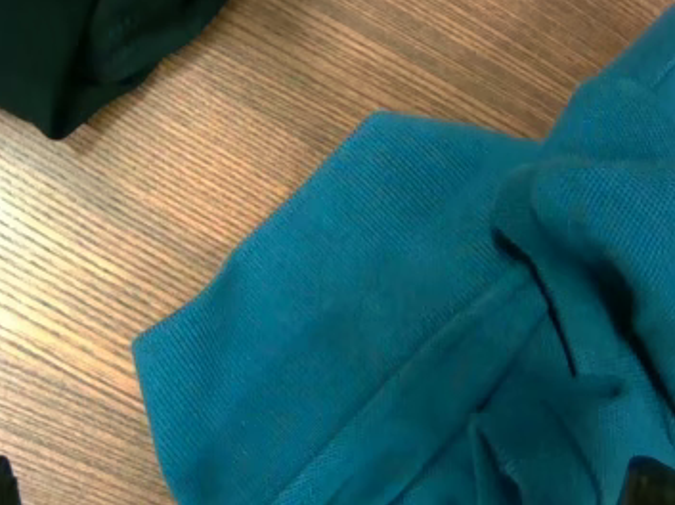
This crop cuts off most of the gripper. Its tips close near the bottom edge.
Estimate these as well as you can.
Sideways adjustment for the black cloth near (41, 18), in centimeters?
About 7.1 centimeters to the left.

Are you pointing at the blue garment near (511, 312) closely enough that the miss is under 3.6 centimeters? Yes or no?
no

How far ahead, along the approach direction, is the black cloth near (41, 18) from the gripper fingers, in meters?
About 0.096 meters along the axis.

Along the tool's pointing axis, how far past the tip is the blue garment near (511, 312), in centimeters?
10.8 centimeters.

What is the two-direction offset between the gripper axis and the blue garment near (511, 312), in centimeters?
You'd move 6.3 centimeters to the right and 3.1 centimeters down.

